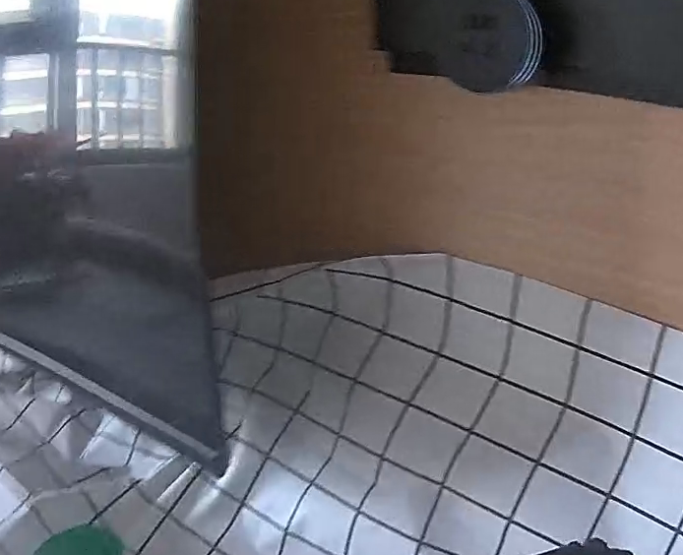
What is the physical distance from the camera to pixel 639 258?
0.35 meters

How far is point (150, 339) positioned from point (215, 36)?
22.0cm

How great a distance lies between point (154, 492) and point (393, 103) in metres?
0.32

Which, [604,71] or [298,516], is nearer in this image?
[604,71]

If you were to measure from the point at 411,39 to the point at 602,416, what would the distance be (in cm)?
23.7

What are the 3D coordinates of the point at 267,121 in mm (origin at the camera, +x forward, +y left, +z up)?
(486, 52, 106)

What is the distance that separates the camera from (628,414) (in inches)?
14.64

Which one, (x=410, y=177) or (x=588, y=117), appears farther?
(x=410, y=177)

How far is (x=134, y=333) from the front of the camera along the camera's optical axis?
1.387 ft

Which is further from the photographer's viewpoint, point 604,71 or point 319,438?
point 319,438

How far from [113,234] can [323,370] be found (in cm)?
17.8

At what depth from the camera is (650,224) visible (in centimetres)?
34.2

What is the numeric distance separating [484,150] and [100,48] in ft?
0.71

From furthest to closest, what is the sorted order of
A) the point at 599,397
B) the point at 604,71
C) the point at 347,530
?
the point at 347,530, the point at 599,397, the point at 604,71

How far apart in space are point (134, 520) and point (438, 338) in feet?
0.83

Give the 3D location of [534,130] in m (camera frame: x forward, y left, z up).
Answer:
(0.367, -0.097, 0.079)

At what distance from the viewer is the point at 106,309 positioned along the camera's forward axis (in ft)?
1.42

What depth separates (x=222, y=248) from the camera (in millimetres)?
548

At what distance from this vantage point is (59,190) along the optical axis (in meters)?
0.42

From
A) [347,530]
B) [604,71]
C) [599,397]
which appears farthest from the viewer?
[347,530]

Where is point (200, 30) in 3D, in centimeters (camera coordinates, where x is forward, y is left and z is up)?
(50.1, 10.6, 18.0)

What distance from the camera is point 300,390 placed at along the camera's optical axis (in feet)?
1.67

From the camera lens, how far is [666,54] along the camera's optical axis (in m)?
0.30
